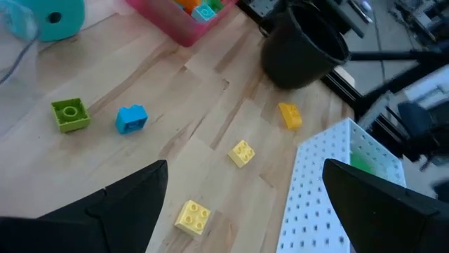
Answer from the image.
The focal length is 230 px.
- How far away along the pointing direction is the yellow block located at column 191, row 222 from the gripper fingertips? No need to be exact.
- 0.12 m
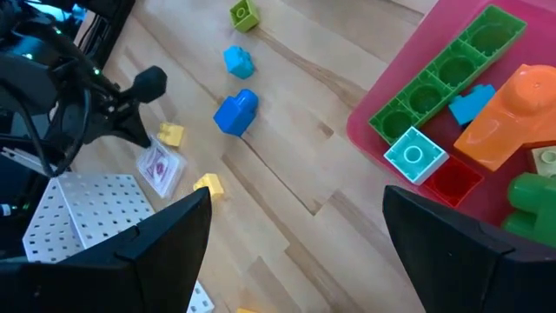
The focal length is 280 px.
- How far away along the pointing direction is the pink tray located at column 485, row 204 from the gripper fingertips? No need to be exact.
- 0.11 m
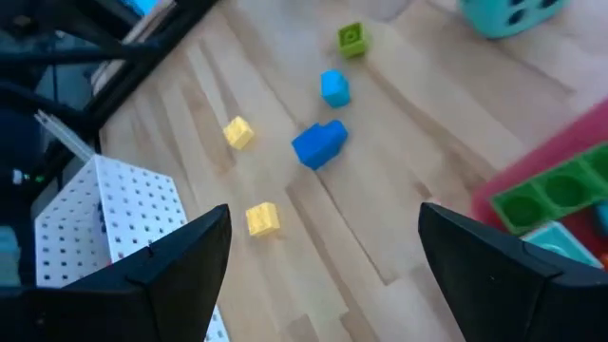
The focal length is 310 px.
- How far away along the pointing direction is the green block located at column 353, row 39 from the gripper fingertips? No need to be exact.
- 0.30 m
